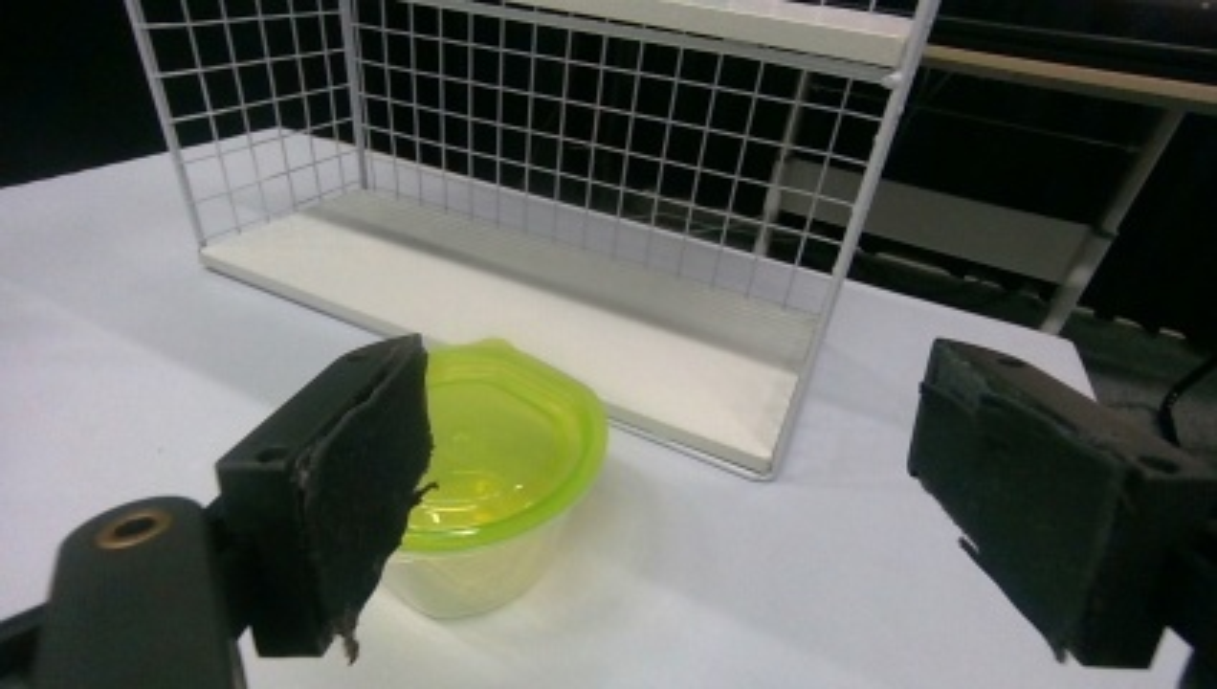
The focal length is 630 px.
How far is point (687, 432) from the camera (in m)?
0.313
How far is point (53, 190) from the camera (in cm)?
49.5
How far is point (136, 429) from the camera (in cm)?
29.3
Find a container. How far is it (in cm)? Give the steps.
Position in the image: (518, 414)
Edges: (473, 612), (527, 354)
Apparent size = √((527 - 473)² + (612 - 354)²) = 264 px
True size ≈ 10.2 cm
Depth = focal length × true size / apparent size = 630 × 10.2 / 264 = 24.3 cm
